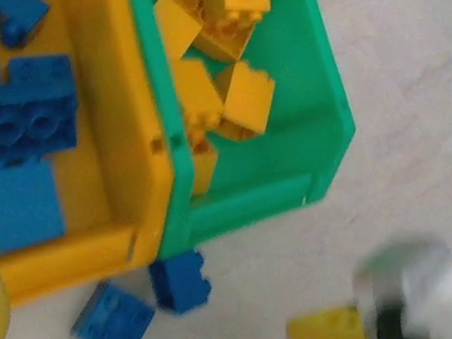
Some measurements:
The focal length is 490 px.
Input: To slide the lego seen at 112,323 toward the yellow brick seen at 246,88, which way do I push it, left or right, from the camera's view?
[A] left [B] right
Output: B
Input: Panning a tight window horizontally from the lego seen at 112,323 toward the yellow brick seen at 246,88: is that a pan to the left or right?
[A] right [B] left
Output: A
